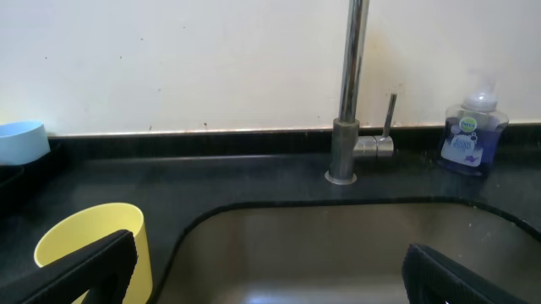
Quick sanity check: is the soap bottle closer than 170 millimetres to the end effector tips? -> no
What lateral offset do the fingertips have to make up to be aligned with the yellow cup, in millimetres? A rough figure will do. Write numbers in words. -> left one hundred fifty-five millimetres
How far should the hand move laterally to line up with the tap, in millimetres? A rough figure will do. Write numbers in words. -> right eighty-nine millimetres
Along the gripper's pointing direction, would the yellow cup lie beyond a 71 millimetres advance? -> yes
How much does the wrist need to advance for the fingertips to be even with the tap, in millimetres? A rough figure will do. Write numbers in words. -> two hundred forty-one millimetres
